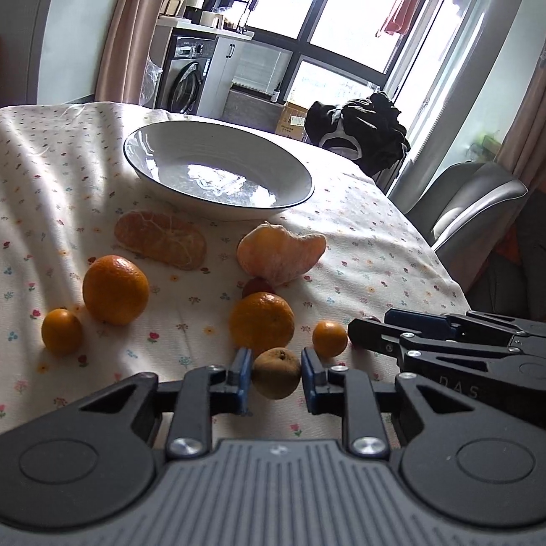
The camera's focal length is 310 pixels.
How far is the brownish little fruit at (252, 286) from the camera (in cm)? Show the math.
True size ≈ 2.0 cm
Opposite edges: (242, 288), (270, 285)
Apparent size = sqrt((270 - 242)^2 + (288 - 285)^2) = 28 px
Distance from the camera = focal length * true size / apparent size = 310 * 2.0 / 28 = 22.1 cm
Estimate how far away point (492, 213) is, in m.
0.781
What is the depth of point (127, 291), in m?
0.159
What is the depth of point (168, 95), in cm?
146.4
